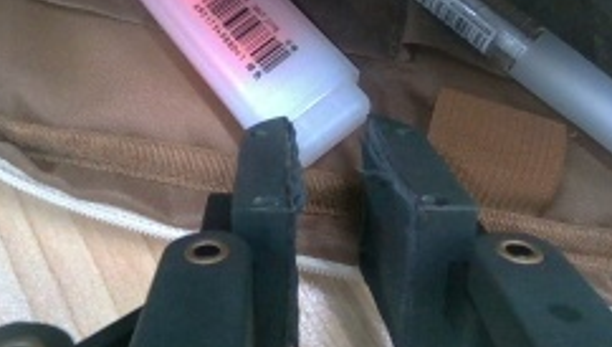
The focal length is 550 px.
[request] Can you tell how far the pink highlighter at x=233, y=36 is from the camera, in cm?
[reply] It's 10.0 centimeters away.
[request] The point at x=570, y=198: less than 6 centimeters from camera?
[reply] no
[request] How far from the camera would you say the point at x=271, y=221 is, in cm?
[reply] I'd say 7.1 centimeters.
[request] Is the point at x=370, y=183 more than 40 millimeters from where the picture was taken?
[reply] yes
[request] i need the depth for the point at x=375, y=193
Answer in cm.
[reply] 8.6 centimeters, roughly.
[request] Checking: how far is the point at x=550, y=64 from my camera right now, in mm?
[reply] About 113 millimeters.
